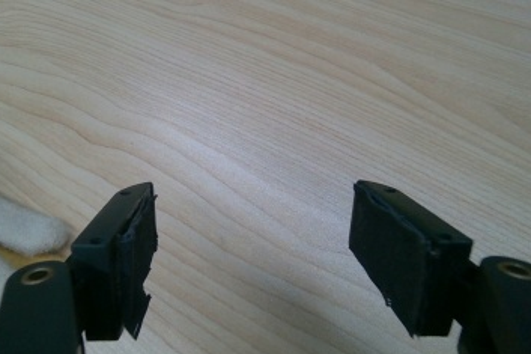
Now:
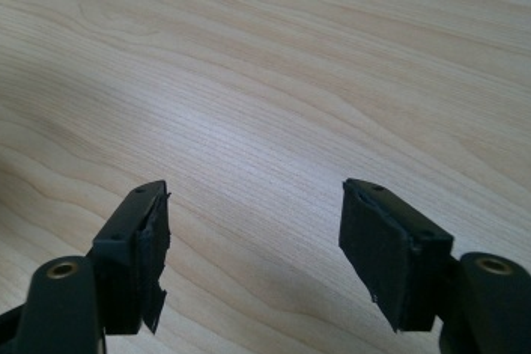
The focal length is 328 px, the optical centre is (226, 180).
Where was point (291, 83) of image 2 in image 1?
[331, 52]
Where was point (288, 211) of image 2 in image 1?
[330, 163]
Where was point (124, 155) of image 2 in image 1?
[169, 109]
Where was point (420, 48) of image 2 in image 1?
[456, 27]
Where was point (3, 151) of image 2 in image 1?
[50, 101]
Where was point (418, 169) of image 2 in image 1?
[456, 131]
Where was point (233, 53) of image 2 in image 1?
[276, 24]
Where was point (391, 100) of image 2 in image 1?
[429, 70]
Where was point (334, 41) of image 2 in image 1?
[373, 18]
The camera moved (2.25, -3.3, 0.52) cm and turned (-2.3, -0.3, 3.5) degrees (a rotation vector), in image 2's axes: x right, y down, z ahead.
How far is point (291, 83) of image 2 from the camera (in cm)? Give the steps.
Match in image 1: (331, 52)
Lens distortion: small
With the camera's turn undone = (331, 52) rotated by (2.3, 0.3, -3.5) degrees = (326, 30)
Shift in y = 30 − 83 = -53 px
Pixels from centre = 30 − 180 = -150 px
Depth = (focal length × move down − pixels from centre × move ahead) / shift = (328 × (-3.3) − (-150) × 0.52) / (-53) = (-1082.4 − (-78)) / (-53) = -1004.4 / (-53) = 19.0 cm
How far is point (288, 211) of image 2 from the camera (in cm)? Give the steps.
Match in image 1: (330, 163)
Lens distortion: small
With the camera's turn undone = (330, 163) rotated by (2.3, 0.3, -3.5) degrees = (331, 143)
Shift in y = 143 − 211 = -68 px
Pixels from centre = 143 − 180 = -37 px
Depth = (focal length × move down − pixels from centre × move ahead) / shift = (328 × (-3.3) − (-37) × 0.52) / (-68) = (-1082.4 − (-19.24)) / (-68) = -1063.16 / (-68) = 15.6 cm
